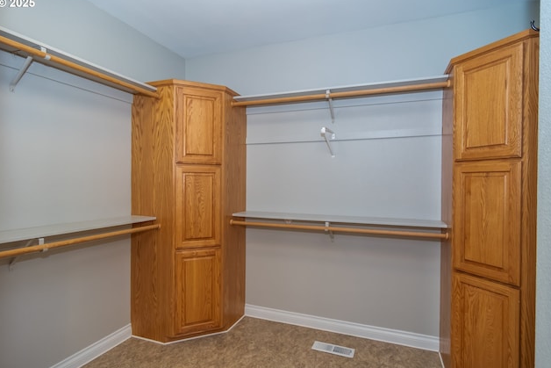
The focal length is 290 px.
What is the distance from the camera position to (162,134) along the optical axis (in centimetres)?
244

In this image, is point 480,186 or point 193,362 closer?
point 480,186

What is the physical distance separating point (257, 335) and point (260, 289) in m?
0.44

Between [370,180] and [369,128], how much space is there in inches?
18.0

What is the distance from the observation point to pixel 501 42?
1634 millimetres

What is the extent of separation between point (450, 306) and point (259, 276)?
168 centimetres

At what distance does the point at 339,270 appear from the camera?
105 inches

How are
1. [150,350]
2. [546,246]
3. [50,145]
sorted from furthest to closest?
1. [150,350]
2. [50,145]
3. [546,246]

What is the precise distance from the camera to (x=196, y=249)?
2.53 metres

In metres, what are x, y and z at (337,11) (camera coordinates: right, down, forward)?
(0.50, -1.38, 2.31)

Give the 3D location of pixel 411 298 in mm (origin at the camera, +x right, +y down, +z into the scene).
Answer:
(1142, 959, 2435)

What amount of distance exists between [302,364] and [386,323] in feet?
2.76

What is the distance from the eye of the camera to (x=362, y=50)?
2.57 metres

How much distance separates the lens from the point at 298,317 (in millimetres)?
2786

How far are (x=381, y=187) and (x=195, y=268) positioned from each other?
69.5 inches

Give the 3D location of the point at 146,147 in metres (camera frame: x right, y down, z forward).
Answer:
(-1.13, -0.32, 2.52)

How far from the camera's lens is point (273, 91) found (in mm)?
2878

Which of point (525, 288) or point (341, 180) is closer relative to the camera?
point (525, 288)

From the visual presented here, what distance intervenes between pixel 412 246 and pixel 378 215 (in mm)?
366

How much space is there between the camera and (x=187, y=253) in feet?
8.14

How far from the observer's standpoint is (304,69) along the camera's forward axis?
2766 mm

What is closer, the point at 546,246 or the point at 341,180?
the point at 546,246

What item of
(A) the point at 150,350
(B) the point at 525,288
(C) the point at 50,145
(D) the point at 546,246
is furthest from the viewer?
(A) the point at 150,350
